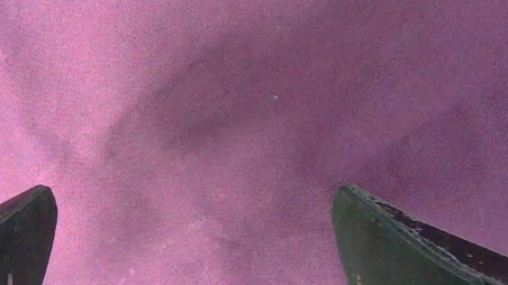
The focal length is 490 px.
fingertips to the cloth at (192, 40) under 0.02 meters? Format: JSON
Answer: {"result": false}
